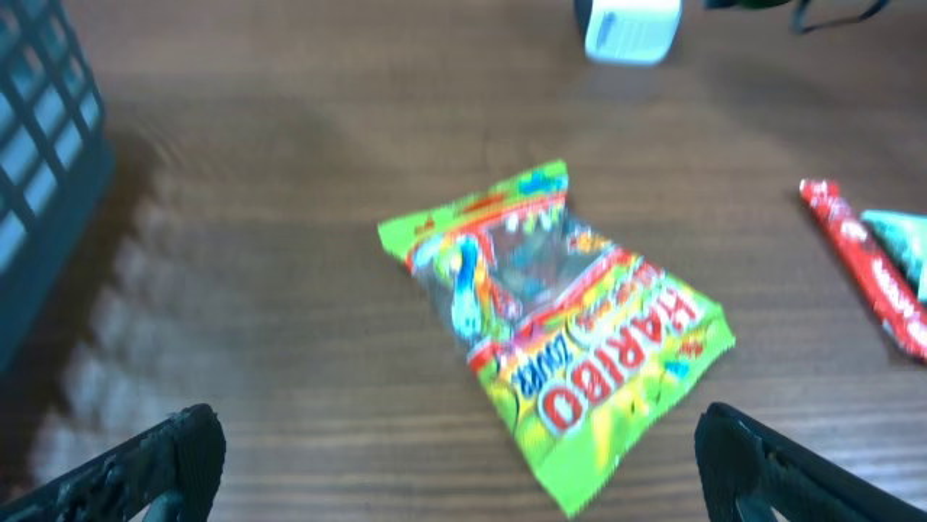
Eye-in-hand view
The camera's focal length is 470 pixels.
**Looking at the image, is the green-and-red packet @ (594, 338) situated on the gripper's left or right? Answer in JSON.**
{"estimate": "right"}

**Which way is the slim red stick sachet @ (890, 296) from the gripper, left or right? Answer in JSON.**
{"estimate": "right"}

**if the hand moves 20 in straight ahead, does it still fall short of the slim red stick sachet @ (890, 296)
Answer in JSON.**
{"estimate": false}

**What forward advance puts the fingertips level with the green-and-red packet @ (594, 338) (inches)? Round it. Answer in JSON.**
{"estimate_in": 5}

